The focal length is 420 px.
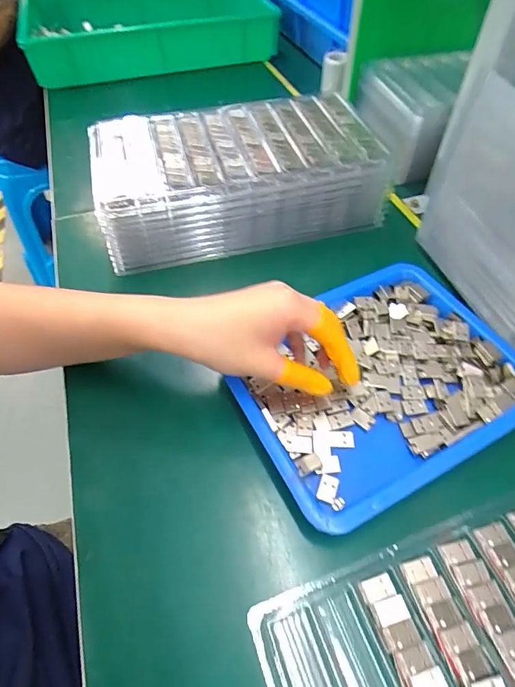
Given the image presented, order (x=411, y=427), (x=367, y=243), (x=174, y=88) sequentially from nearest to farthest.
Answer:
(x=411, y=427), (x=367, y=243), (x=174, y=88)

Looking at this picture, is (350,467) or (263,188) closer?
(350,467)

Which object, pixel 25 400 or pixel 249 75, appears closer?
pixel 249 75

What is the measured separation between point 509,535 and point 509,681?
0.256ft

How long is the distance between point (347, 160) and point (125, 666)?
1.433 ft

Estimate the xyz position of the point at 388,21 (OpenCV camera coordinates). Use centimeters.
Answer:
(19.3, -47.2, 60.9)

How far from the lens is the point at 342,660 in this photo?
0.233 meters

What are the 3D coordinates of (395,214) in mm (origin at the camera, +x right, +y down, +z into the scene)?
(153, -143, 460)

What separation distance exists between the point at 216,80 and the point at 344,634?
0.870m

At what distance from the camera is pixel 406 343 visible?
1.167 feet

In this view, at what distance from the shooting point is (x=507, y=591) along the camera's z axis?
24.9 centimetres

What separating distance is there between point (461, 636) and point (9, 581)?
0.351 meters

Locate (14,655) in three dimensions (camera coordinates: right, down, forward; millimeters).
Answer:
(-184, 237, 315)

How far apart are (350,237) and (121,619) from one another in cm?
40.2

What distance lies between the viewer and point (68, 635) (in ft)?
1.183

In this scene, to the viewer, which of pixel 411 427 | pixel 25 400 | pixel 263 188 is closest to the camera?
pixel 411 427

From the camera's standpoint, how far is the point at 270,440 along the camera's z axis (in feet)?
0.980

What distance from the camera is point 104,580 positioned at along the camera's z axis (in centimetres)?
26.5

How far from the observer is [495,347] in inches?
13.11

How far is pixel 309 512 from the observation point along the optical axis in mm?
262

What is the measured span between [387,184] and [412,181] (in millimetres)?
109

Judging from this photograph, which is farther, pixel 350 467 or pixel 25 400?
pixel 25 400

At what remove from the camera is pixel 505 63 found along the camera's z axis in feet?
1.178
